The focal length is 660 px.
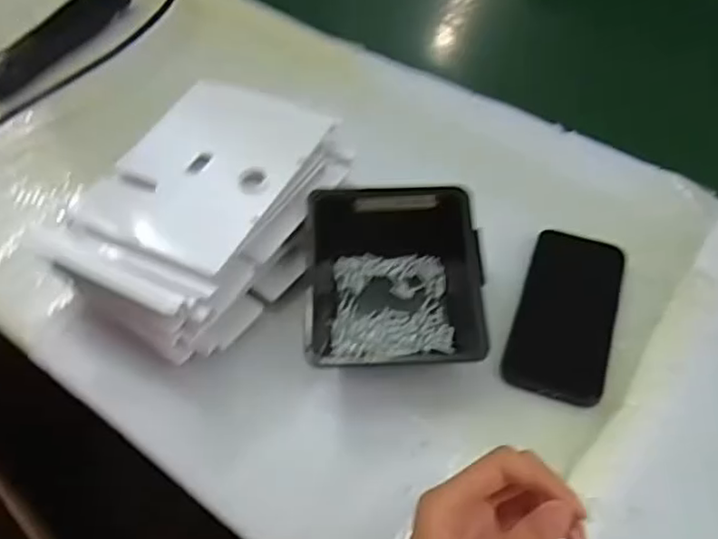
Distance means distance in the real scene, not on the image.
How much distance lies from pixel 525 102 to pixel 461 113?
2.430 feet

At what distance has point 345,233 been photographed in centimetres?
52.8

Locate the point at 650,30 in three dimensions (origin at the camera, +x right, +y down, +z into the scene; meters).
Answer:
(0.491, -0.402, 1.084)

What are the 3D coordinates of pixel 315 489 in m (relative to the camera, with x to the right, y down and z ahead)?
(-0.028, 0.144, 0.428)

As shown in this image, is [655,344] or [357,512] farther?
[655,344]

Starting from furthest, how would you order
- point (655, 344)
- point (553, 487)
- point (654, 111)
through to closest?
point (654, 111) > point (655, 344) > point (553, 487)

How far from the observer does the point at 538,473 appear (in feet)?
1.051

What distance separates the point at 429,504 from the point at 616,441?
168 mm

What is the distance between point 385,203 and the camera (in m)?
0.498

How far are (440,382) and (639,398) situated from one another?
13.8cm

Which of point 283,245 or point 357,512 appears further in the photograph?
point 283,245

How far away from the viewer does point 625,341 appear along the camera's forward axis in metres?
0.475

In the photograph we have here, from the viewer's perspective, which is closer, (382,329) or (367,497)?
(367,497)

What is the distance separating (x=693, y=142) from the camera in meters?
1.131

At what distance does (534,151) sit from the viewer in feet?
1.970

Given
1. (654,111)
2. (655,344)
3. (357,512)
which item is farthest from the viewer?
(654,111)

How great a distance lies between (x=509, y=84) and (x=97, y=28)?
82.5cm

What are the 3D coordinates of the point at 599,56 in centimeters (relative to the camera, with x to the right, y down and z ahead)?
(43.8, -38.6, 117.4)

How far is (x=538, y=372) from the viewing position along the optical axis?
460 mm

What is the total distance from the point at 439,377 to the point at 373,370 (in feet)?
0.154

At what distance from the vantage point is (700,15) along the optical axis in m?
1.016

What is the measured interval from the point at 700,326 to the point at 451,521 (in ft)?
0.931

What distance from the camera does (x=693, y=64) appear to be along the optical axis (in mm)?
1063
